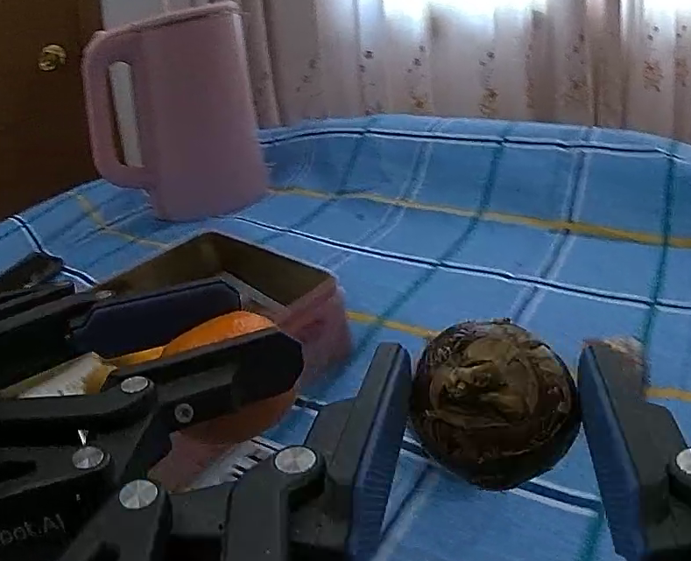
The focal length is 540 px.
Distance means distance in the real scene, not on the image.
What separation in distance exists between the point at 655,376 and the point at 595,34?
140.1cm

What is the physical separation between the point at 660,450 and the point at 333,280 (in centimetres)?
23.4

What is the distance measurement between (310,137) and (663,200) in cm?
39.4

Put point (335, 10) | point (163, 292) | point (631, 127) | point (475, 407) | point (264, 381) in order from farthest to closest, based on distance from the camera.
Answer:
1. point (631, 127)
2. point (335, 10)
3. point (163, 292)
4. point (264, 381)
5. point (475, 407)

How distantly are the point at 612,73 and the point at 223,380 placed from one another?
159.5cm

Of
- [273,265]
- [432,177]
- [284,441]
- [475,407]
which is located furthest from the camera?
[432,177]

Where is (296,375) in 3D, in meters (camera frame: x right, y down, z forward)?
(-0.014, 0.026, 0.149)

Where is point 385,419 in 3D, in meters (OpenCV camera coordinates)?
(0.007, 0.026, 0.098)

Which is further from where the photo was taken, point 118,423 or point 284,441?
point 284,441

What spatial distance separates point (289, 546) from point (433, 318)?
10.60 inches

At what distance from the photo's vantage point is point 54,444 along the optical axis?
104mm

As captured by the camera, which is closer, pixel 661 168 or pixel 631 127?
pixel 661 168

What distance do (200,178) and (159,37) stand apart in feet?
0.496

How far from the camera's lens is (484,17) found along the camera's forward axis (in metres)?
1.215

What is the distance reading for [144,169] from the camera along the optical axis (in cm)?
55.2

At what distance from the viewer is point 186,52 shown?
0.488 metres

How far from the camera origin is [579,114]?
1.349 meters

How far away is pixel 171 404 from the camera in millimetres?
124

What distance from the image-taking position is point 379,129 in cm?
54.4

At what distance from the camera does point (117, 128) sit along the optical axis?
1149 millimetres

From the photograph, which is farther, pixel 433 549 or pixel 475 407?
pixel 433 549

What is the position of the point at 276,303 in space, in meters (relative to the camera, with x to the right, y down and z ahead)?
(-0.048, 0.016, 0.371)

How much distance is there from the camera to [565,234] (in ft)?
1.268
